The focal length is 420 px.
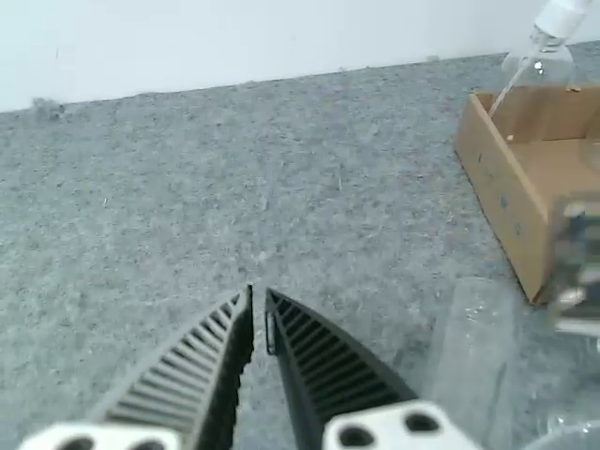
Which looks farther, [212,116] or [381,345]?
[212,116]

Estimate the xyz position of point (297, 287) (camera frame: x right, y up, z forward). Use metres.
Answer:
(-0.001, -0.035, 0.250)

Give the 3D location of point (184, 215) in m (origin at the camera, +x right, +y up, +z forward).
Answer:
(-0.080, 0.009, 0.293)

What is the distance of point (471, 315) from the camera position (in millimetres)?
235

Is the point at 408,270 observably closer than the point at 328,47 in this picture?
Yes

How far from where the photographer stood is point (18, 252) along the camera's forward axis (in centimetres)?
28.3

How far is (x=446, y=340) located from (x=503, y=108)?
17.9 centimetres

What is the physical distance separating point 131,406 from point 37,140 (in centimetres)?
35.5

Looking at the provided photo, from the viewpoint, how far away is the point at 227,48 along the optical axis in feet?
1.352

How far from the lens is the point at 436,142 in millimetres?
321

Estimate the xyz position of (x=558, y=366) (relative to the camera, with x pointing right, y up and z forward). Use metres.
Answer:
(0.133, -0.070, 0.217)

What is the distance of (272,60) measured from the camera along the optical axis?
0.420 meters

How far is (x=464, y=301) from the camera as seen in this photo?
9.45 inches

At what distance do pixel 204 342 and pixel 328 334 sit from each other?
0.029 m

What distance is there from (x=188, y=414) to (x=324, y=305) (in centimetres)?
16.8

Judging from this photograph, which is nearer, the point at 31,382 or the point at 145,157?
the point at 31,382

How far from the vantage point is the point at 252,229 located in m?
0.281

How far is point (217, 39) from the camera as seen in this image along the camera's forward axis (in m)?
0.407

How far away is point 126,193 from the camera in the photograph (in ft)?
1.018

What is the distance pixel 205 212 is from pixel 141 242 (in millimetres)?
47

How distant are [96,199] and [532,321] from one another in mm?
295
